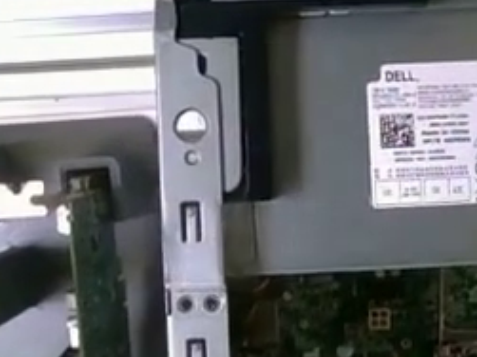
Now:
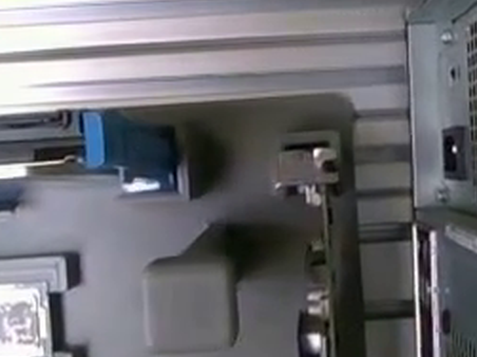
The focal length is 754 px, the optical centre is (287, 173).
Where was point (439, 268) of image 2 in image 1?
hidden
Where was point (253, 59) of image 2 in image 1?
[56, 82]
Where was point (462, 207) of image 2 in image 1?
hidden
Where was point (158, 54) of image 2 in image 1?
out of view
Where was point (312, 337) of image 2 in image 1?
out of view
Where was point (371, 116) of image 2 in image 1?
hidden
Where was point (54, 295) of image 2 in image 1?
out of view
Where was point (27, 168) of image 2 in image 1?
out of view
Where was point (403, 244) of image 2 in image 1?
hidden
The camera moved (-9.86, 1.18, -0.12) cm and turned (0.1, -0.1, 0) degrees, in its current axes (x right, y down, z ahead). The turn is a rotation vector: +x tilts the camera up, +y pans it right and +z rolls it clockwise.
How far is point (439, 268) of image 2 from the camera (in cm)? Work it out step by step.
Match in image 1: hidden, so can't triangulate
Depth by eye ≈ 31.7 cm
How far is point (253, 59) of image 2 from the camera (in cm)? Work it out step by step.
Match in image 1: (56, 82)
Lens distortion: small
Without the rotation = (56, 82) rotated by (-0.1, 0.1, 0) degrees = (57, 83)
Disparity in x = 57 − 253 = -196 px
Pixels from centre = 57 − 287 = -230 px
Depth = (focal length × move right − pixels from centre × move ahead) / disparity = (754 × (-9.86) − (-230) × (-0.12)) / (-196) = (-7434.44 − 27.6) / (-196) = -7462.04 / (-196) = 38.1 cm
